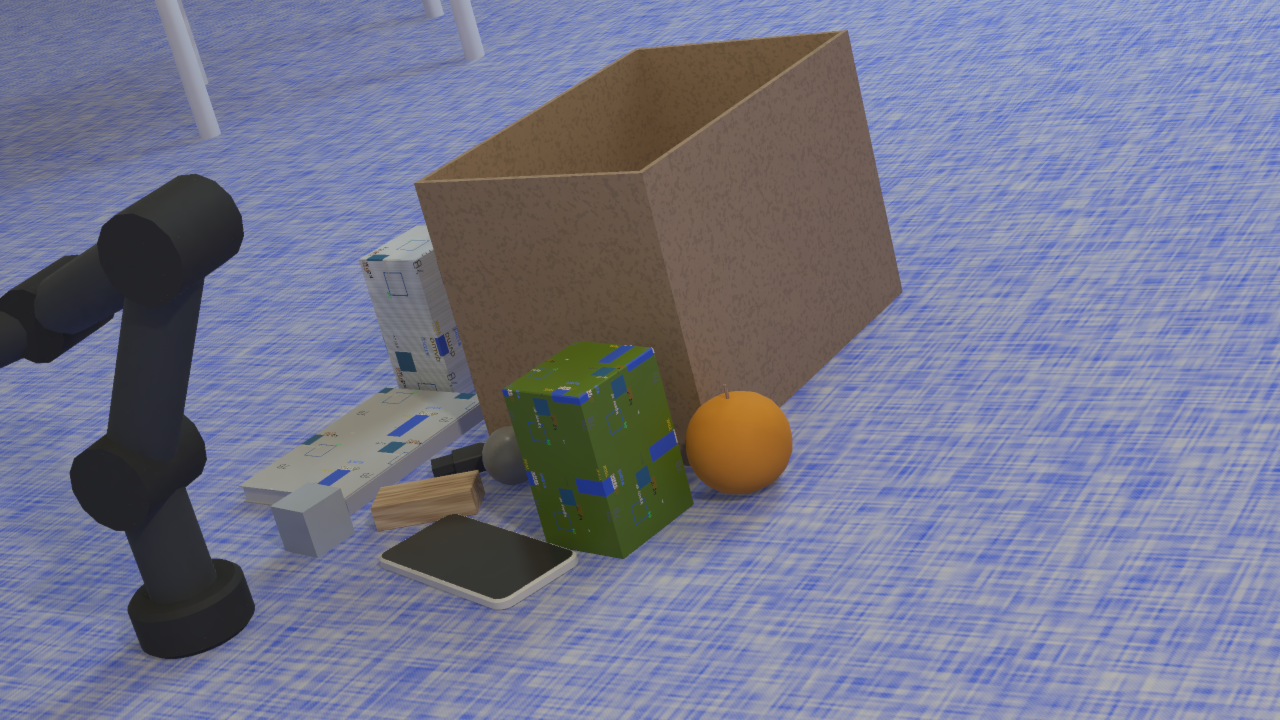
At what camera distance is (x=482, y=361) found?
1505mm

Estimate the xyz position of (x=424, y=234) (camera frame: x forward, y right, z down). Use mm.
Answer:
(1672, -176, -103)

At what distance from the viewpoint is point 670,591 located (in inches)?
50.24

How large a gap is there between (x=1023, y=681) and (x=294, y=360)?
0.940 m

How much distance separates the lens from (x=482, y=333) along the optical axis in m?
1.492

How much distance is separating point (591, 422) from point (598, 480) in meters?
0.040

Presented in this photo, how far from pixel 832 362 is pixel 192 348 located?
1.646 ft

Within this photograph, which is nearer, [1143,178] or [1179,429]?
[1179,429]

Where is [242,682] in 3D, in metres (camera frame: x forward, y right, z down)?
(1.303, -0.254, 0.206)

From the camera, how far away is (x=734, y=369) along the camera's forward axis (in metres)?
1.443

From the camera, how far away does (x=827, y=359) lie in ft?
5.083

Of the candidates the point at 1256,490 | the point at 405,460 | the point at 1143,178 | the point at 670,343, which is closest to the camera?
the point at 1256,490

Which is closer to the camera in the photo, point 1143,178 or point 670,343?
point 670,343

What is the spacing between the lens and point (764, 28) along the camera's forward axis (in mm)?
2592

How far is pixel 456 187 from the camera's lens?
144.2cm

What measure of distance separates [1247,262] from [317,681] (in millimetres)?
755

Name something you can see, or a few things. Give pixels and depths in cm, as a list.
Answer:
- plug (459, 461): 151.2 cm
- phone (479, 561): 136.2 cm

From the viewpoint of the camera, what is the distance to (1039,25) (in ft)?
7.503
